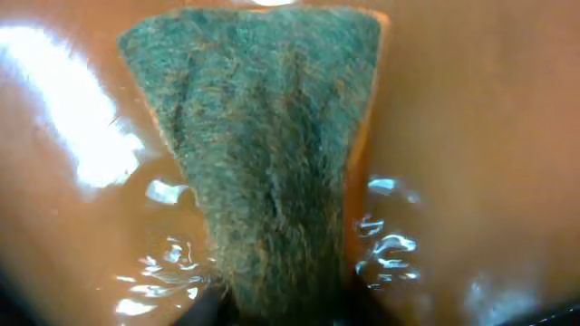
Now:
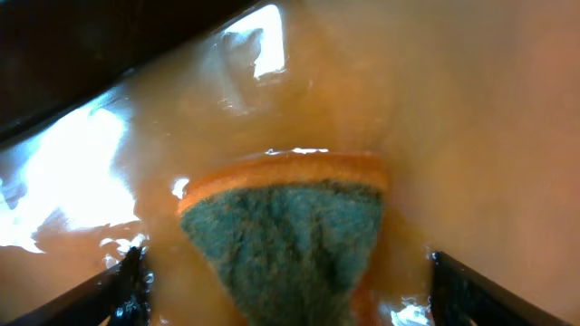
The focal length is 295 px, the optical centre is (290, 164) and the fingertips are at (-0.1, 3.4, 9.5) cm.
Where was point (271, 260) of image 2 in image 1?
[228, 97]
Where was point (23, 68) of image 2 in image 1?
out of view
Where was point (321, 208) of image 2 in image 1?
[299, 31]
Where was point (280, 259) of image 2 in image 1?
[241, 98]
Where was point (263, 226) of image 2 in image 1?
[220, 53]
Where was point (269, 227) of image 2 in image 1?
[229, 56]
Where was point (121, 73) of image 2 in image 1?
out of view
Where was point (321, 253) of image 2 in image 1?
[298, 102]
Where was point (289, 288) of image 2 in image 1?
[249, 133]
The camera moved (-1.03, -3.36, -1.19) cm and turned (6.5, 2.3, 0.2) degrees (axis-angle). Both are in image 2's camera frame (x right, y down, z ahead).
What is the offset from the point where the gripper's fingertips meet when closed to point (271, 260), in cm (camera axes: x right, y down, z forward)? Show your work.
Match in image 1: (228, 97)
Lens distortion: small
Without the rotation = (228, 97) rotated by (-6.5, -2.3, -0.2) degrees = (217, 131)
Parallax in y = 131 - 260 = -129 px
Pixels from centre = 131 - 164 = -33 px
Depth = (focal length · move down - pixels from centre · move ahead) / parallax = (295 · (-3.36) - (-33) · (-1.19)) / (-129) = (-991.2 - 39.27) / (-129) = -1030.47 / (-129) = 8.0 cm
Right of the camera = (x - centre x) · depth / focal length = (271 - 290) · 8.0 / 295 = -0.5 cm
Down from the camera = (y - centre y) · depth / focal length = (260 - 164) · 8.0 / 295 = 2.6 cm
Offset = (right, down, depth) - fingertips = (-0.5, 2.6, 8.0) - (-0.1, 3.4, 9.5) = (-0.4, -0.8, -1.5) cm
Would the fingertips close on that exact spot? maybe
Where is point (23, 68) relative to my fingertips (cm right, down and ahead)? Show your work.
Match in image 1: out of view, so can't triangulate
Depth by eye ≈ 7.8 cm
Right of the camera = (x - centre x) · depth / focal length = (23 - 290) · 7.8 / 295 = -7.1 cm
Down from the camera = (y - centre y) · depth / focal length = (68 - 164) · 7.8 / 295 = -2.5 cm
Offset = (right, down, depth) - fingertips = (-7.1, -2.5, 7.8) - (-0.1, 3.4, 9.5) = (-7.0, -5.9, -1.7) cm
Would the fingertips close on that exact spot? no
